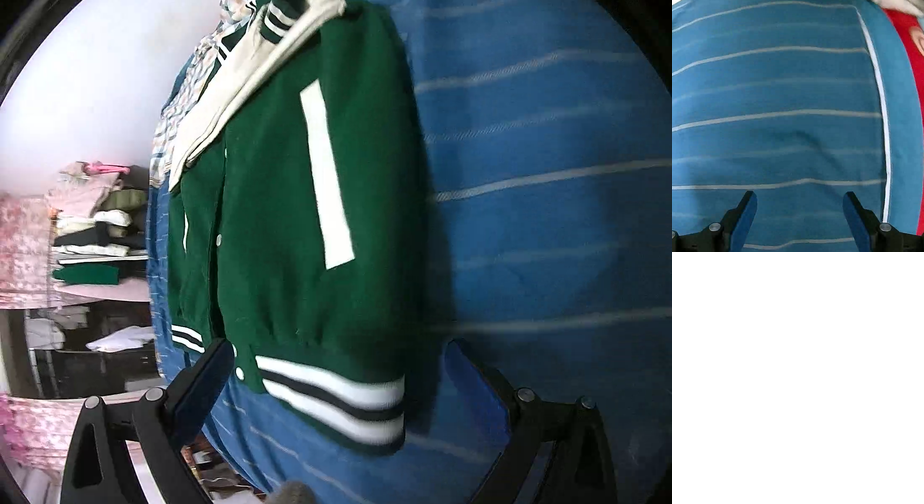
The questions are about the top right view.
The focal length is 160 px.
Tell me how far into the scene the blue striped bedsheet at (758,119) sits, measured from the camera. 164 millimeters
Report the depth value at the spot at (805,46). 175 millimeters
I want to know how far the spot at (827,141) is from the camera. 165 millimeters
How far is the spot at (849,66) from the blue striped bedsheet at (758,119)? 118 millimeters
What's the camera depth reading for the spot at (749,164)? 160 millimeters
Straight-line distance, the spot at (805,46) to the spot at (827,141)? 112 millimeters
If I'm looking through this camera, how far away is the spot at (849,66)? 176 millimeters
